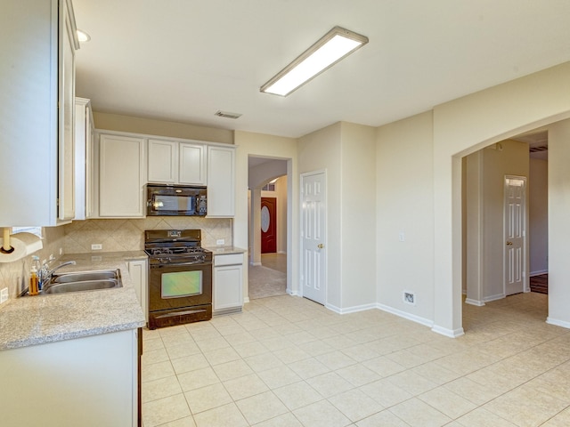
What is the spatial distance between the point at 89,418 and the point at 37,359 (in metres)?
0.37

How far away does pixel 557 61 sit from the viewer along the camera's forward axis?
8.61 feet

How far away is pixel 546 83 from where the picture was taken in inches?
108

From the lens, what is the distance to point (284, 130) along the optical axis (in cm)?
495

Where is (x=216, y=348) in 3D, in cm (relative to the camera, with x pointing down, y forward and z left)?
(140, 328, 71)

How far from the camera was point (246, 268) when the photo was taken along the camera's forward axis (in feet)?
16.3

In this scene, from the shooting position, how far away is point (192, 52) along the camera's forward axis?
256cm

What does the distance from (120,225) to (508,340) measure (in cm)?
491

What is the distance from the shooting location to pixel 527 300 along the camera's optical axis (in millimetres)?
5121

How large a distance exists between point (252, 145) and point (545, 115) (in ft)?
12.0

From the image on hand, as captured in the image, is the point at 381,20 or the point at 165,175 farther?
the point at 165,175

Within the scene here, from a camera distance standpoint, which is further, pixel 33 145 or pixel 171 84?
pixel 171 84

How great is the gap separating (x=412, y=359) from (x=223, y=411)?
71.8 inches

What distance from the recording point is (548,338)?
3.55 m

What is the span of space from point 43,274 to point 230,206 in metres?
2.56

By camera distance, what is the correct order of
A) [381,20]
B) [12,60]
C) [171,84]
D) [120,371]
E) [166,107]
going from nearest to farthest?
[12,60], [120,371], [381,20], [171,84], [166,107]

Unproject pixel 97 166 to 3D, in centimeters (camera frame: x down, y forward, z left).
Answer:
(-57, 381, 227)

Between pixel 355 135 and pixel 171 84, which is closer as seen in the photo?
pixel 171 84

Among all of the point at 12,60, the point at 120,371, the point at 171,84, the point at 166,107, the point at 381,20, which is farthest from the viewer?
the point at 166,107

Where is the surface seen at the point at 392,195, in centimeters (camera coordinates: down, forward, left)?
(-26, 445, -152)

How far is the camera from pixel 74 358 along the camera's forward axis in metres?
1.47

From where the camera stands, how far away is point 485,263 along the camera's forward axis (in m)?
5.03

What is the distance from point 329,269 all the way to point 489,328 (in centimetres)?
208
